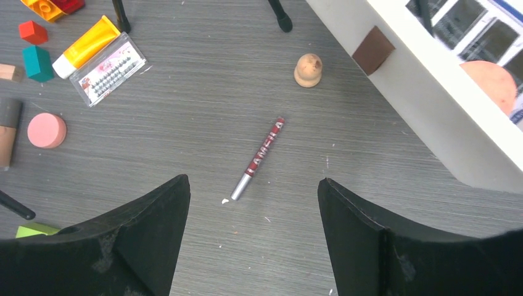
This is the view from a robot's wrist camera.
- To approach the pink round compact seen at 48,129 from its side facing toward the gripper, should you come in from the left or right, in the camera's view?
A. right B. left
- A
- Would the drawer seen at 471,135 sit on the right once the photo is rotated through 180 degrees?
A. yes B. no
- B
